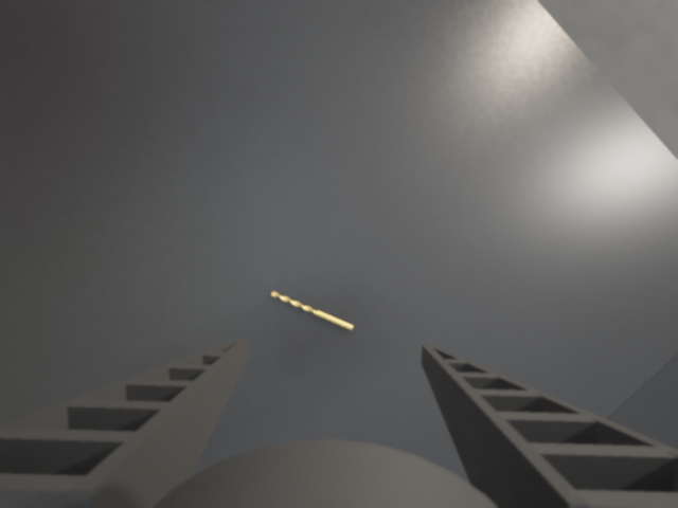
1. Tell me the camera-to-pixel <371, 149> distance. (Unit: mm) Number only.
264
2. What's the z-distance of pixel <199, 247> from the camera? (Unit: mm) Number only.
251
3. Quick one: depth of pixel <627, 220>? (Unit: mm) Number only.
267
